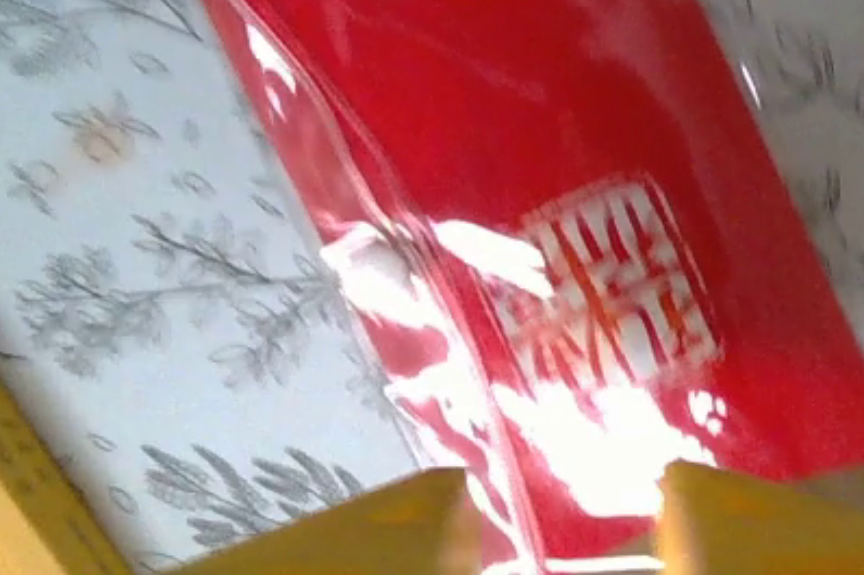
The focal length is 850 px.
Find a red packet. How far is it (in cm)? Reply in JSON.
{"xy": [530, 157], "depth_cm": 14.5}
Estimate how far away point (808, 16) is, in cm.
14.5
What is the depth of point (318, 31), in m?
0.15
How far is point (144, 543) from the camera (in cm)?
16.4
